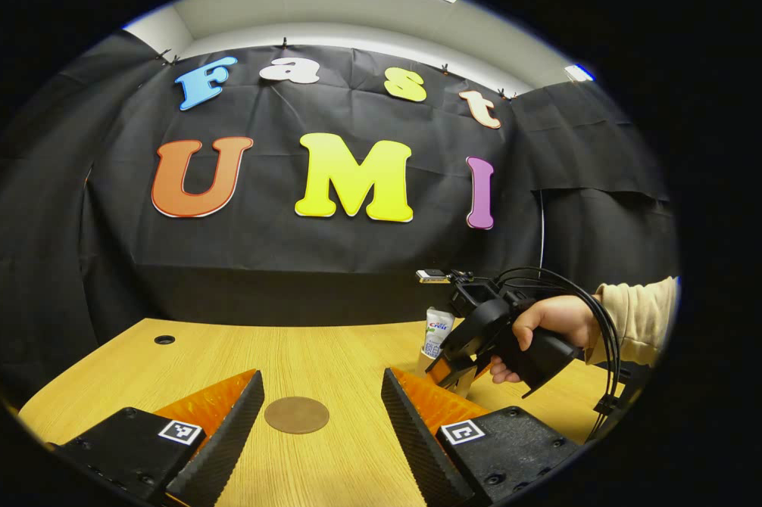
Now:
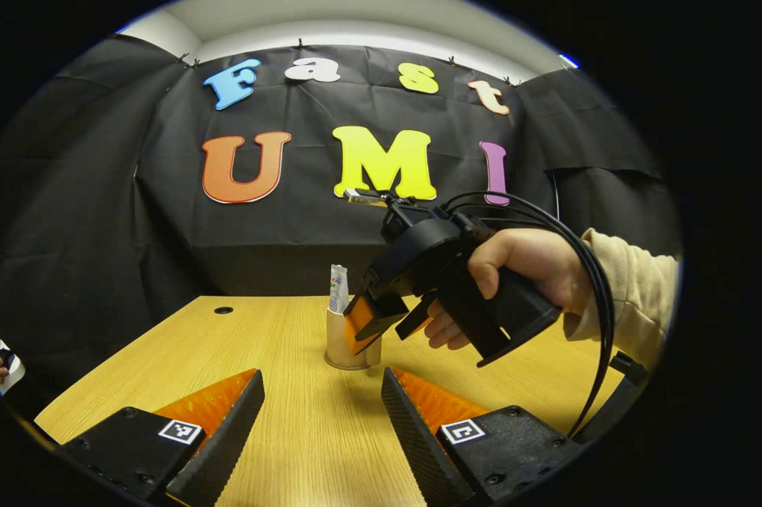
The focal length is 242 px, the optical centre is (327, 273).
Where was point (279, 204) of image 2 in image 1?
[232, 221]
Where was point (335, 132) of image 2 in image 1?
[303, 139]
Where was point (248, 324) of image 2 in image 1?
[184, 361]
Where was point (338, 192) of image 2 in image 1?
[299, 210]
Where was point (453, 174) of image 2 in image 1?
[433, 193]
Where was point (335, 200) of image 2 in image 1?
[295, 219]
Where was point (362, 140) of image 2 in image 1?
[333, 149]
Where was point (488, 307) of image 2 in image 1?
moved
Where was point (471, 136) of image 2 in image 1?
[456, 150]
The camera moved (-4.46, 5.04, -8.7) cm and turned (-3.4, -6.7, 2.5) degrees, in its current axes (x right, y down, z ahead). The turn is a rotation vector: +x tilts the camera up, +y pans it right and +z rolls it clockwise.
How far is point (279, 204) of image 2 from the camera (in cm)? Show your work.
Match in image 1: (232, 221)
Lens distortion: too large to triangulate
Depth ≈ 65.9 cm
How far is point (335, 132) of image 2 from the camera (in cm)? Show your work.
Match in image 1: (303, 139)
Lens distortion: too large to triangulate
Depth ≈ 64.8 cm
